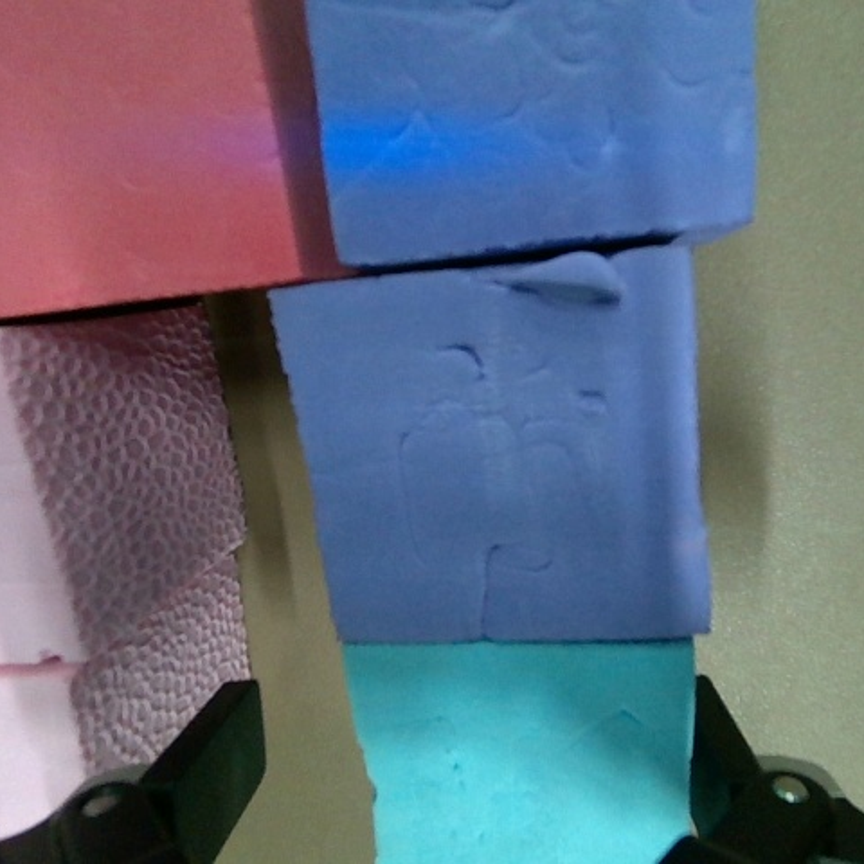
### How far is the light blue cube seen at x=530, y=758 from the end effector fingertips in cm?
around 5.0 centimetres

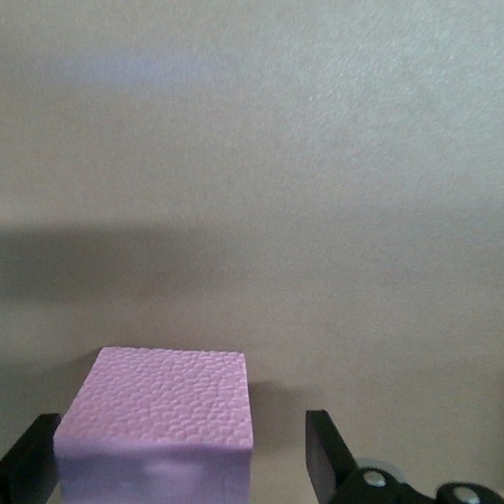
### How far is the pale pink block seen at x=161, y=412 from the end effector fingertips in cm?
around 2.9 centimetres

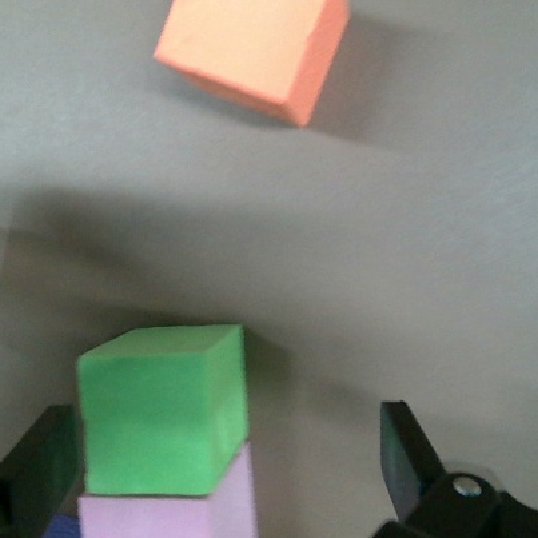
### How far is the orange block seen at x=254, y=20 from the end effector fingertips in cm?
around 14.6 centimetres

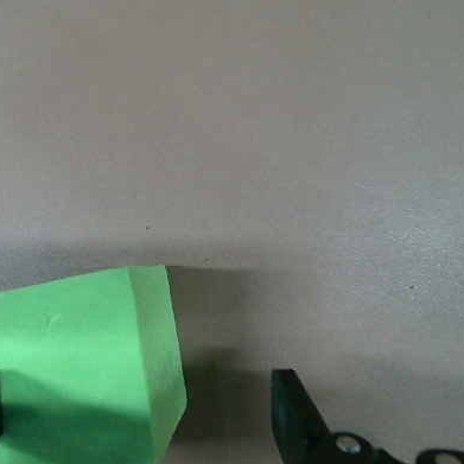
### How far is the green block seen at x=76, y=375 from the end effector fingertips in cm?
around 3.1 centimetres

